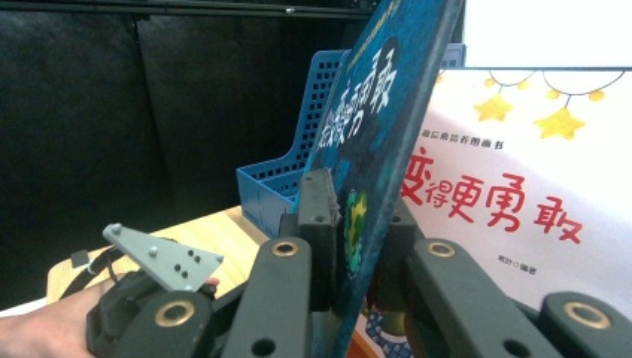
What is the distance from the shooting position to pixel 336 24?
1.40m

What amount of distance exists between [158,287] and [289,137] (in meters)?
1.24

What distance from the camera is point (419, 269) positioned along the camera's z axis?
0.228 ft

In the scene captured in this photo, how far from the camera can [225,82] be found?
122.7 cm

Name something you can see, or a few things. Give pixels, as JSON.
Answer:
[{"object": "cover", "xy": [373, 149]}, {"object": "white title page", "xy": [522, 185]}]

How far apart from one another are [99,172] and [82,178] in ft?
0.16

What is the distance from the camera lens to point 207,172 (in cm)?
128.7

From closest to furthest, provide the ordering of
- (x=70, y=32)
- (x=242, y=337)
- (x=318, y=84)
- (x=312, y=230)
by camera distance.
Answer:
(x=242, y=337)
(x=312, y=230)
(x=318, y=84)
(x=70, y=32)

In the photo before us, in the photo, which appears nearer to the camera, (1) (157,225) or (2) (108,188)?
(2) (108,188)

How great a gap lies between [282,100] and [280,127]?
115mm

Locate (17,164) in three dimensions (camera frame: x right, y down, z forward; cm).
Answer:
(-87.5, -4.0, 94.4)

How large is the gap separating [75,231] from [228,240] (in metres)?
0.87

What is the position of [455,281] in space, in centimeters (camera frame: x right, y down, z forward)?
(2.7, 2.0, 6.3)

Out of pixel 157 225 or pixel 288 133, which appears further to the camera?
pixel 288 133

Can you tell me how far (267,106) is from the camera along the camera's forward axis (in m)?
1.34

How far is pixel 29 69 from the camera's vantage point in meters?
0.90

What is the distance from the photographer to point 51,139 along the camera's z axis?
0.97m

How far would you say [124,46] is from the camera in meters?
1.02
